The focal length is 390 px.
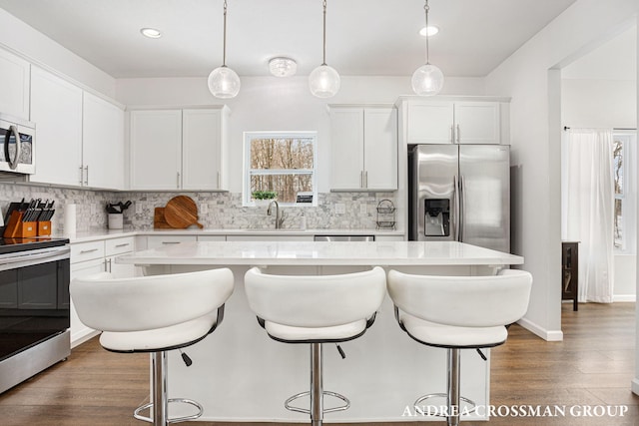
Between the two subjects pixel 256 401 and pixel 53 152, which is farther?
pixel 53 152

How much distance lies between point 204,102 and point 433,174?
2.78m

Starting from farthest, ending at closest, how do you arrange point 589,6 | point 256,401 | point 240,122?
point 240,122
point 589,6
point 256,401

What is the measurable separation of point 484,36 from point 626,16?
1.19m

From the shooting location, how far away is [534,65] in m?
3.65

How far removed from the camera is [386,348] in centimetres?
210

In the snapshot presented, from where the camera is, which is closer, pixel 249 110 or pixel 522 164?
pixel 522 164

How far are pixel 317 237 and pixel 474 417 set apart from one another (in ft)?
7.45

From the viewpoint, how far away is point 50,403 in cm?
230

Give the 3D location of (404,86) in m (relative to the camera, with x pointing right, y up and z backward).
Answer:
(1.01, 1.50, -4.60)

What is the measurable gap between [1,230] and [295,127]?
2.95 meters

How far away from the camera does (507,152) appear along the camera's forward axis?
3881mm

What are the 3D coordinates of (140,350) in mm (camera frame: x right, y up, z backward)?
(-662, -509, -1438)

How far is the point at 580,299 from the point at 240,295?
4.51 m

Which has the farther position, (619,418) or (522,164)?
(522,164)

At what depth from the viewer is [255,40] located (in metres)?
3.63

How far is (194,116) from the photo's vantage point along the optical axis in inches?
170

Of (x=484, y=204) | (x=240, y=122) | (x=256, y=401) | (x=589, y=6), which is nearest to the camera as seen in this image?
(x=256, y=401)

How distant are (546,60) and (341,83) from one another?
210 cm

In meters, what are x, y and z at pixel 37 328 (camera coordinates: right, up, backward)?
(-1.92, -0.79, -2.65)

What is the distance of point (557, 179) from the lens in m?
3.42

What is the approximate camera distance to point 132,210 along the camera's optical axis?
4656mm

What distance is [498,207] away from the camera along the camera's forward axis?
3846 millimetres
